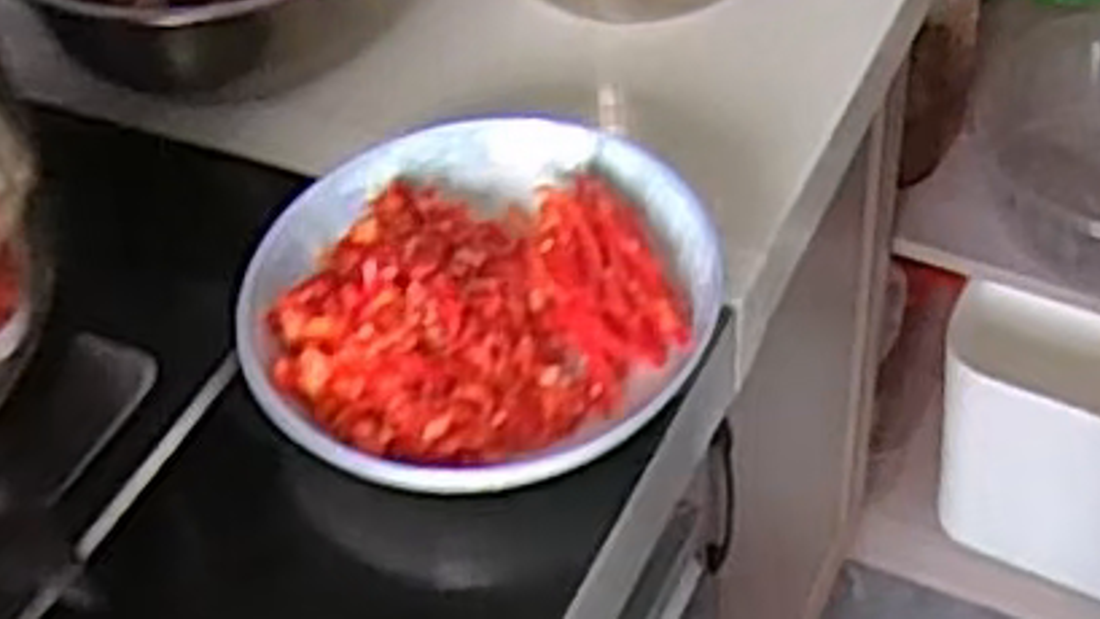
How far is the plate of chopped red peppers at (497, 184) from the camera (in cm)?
61.3
